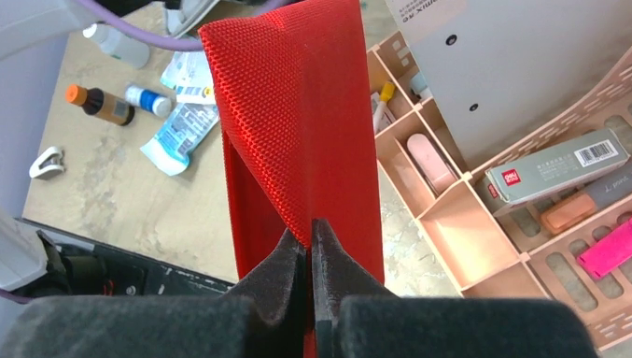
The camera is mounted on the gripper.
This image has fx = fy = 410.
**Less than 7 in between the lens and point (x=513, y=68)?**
No

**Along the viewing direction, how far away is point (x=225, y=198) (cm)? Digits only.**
57

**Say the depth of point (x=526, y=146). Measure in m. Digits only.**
0.36

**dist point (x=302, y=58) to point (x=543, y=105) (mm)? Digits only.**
322

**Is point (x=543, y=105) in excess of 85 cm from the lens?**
No

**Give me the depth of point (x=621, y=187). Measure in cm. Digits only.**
36

